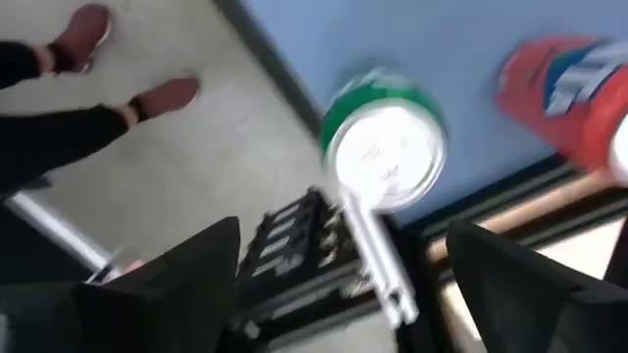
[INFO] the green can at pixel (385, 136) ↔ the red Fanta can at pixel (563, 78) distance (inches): 4
